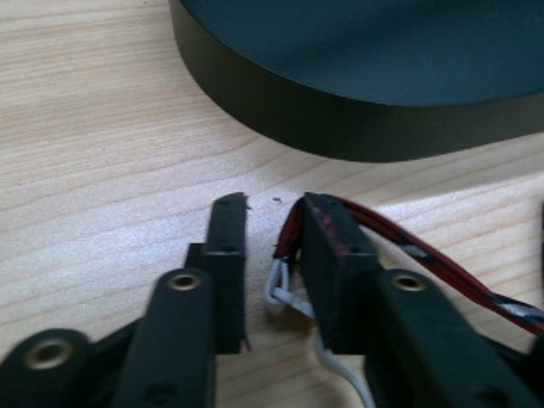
Estimate the distance between the camera and point (104,114). A rough figure will do.
0.13 meters

what depth is point (339,158) at
A rough figure will do.
0.13 meters

Please estimate how far point (104,114) lies from point (453,22). A rough figure will do.
0.15 meters

the depth at point (14,364)? A rough figure will do.
0.05 meters

